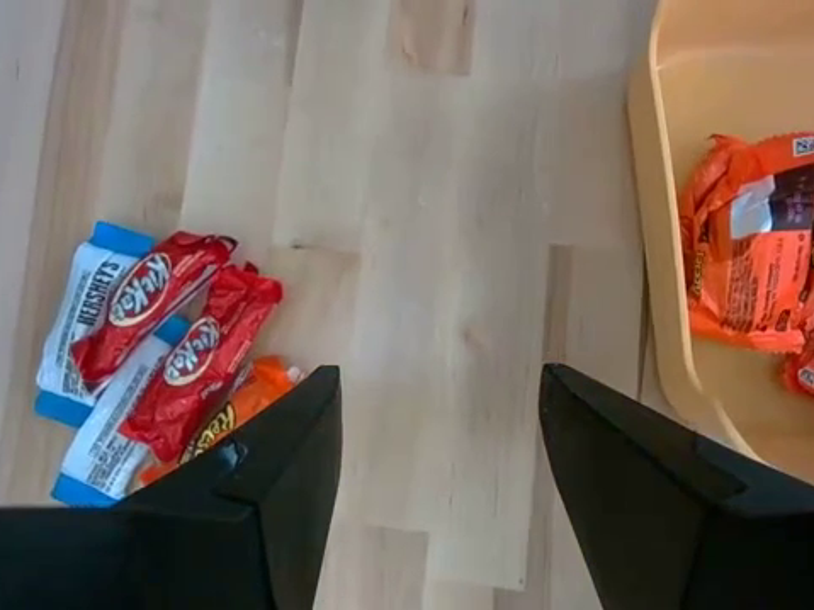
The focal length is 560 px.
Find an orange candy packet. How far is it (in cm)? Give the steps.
Pixel: (751, 191)
Edges: (733, 344), (754, 144)
Size in the image = sqrt((754 - 733)^2 + (344 - 144)^2) = 201 px
Actual size: about 8.0 cm
Distance = focal length * actual size / size in the image = 560 * 8.0 / 201 = 22.3 cm
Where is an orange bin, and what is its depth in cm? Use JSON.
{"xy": [763, 67], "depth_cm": 26.0}
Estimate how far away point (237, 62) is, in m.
0.276
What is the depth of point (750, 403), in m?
0.240
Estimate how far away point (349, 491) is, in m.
0.249
